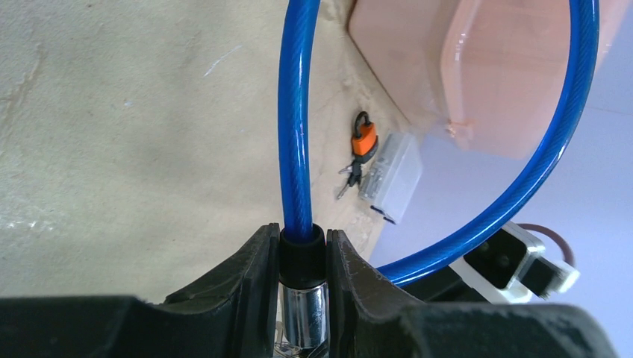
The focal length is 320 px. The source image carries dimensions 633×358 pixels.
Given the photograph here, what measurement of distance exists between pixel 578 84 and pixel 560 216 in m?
0.68

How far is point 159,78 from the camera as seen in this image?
183 millimetres

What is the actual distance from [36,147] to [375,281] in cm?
16.4

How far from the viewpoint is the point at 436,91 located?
344 millimetres

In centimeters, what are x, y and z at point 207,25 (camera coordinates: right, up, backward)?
(-7.1, 9.7, -19.7)

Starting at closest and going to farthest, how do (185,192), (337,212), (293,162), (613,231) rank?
(293,162)
(185,192)
(337,212)
(613,231)

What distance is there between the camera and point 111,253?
0.20m

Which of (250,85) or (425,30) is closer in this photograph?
(250,85)

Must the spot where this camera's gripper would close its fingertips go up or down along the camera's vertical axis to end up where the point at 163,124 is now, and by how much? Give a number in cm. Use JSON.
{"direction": "up", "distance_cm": 5.9}

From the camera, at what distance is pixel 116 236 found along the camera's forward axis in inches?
7.73

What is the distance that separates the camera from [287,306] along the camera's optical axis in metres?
0.15

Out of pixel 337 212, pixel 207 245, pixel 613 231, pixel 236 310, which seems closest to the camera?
pixel 236 310

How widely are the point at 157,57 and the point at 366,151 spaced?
309mm

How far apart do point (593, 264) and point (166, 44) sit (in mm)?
838

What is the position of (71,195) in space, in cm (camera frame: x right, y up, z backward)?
(-13.1, -0.7, -16.6)

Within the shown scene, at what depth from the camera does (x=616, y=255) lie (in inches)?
25.28

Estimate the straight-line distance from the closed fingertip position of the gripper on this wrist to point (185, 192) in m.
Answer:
0.12

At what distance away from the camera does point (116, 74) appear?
163 mm

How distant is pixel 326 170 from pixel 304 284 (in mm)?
277

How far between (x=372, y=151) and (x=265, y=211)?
0.656 feet

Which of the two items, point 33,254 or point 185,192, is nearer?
point 33,254

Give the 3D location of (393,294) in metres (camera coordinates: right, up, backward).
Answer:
(0.017, -0.026, -0.074)

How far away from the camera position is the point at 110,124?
170mm

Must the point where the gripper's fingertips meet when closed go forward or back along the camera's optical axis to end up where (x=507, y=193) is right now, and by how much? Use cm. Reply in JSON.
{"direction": "forward", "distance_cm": 2.1}

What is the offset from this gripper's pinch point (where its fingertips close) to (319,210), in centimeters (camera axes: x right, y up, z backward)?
(0.6, -1.5, -28.5)

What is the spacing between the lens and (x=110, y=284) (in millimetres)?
204

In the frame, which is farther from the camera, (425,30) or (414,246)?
(414,246)
